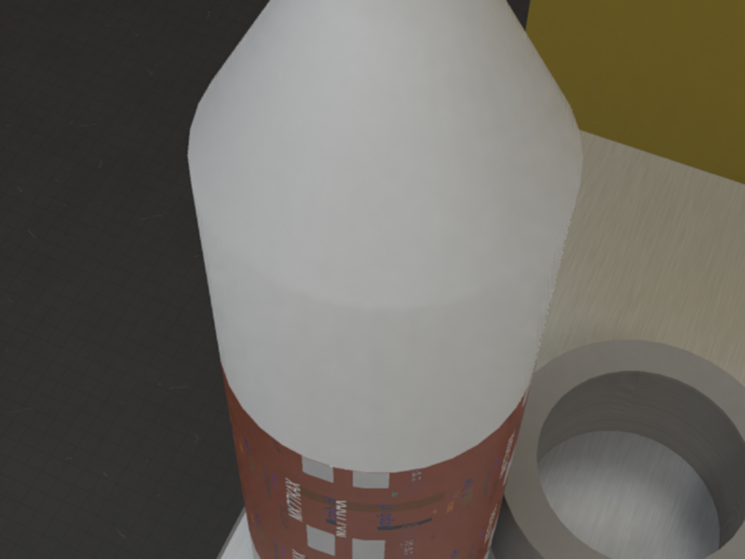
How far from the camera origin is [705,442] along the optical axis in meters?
0.473

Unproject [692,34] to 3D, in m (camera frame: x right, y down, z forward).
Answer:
(0.183, -0.140, 0.715)

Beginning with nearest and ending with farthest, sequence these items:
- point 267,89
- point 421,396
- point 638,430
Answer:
point 267,89
point 421,396
point 638,430

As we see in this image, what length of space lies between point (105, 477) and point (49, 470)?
0.175 feet

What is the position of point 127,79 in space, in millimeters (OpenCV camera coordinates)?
(-285, -232, 1448)

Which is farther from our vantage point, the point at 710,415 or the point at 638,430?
the point at 638,430

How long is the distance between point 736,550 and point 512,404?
0.469 ft

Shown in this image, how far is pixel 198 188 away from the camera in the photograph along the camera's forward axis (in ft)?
0.883

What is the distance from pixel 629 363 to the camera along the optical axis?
46.2cm

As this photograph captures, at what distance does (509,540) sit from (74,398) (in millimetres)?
844

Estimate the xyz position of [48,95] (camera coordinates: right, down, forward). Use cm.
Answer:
(-37.1, -21.1, 143.3)

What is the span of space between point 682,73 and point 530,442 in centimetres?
37.0

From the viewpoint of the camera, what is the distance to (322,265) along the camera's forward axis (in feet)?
0.827

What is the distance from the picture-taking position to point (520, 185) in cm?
25.4

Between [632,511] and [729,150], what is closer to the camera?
[632,511]

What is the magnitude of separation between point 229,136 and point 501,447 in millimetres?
131

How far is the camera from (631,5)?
71.6cm

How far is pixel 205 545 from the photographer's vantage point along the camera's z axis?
1.132 metres

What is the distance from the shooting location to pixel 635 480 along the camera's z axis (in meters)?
0.488

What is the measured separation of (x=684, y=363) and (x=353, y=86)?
26.7 cm

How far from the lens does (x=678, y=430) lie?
0.483m

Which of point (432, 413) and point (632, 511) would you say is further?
point (632, 511)

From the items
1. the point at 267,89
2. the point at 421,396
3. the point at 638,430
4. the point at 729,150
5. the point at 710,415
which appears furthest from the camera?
the point at 729,150
